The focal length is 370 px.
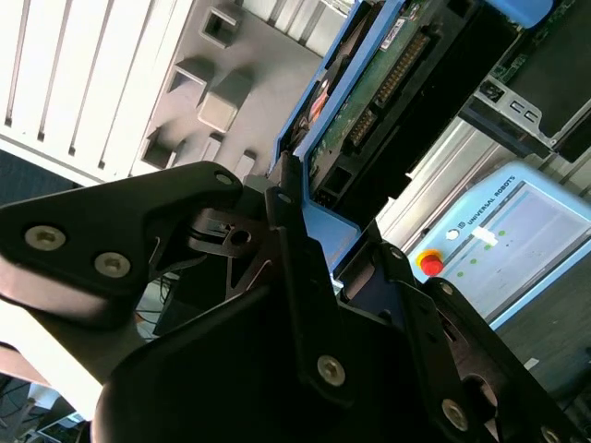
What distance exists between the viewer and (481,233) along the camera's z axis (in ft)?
1.627

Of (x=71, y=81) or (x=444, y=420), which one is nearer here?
(x=444, y=420)

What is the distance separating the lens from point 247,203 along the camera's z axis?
11.8 centimetres

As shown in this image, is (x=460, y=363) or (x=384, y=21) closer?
(x=460, y=363)

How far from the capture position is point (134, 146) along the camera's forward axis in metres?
0.477

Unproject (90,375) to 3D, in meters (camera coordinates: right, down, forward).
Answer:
(-0.035, 0.027, 0.062)

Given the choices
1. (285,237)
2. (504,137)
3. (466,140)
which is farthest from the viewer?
(466,140)

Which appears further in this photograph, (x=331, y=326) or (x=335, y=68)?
(x=335, y=68)

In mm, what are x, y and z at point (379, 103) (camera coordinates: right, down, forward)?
(29, -39, 125)

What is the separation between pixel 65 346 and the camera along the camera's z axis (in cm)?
6.4

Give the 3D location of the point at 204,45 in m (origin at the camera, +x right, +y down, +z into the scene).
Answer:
(-0.101, -0.194, 0.408)

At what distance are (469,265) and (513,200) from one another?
0.111 metres

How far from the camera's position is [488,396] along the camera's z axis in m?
0.099

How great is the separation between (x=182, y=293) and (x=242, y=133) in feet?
2.975

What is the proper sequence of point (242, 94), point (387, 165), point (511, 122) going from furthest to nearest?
point (242, 94)
point (511, 122)
point (387, 165)

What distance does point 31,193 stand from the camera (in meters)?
1.430

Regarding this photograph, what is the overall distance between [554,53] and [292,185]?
1.240 ft

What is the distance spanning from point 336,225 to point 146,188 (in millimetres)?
68

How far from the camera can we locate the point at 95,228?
75 mm

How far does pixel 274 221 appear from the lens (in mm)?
105

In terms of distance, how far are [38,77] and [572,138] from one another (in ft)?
1.831

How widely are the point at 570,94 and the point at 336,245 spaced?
29.4 cm

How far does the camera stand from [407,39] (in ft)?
0.386
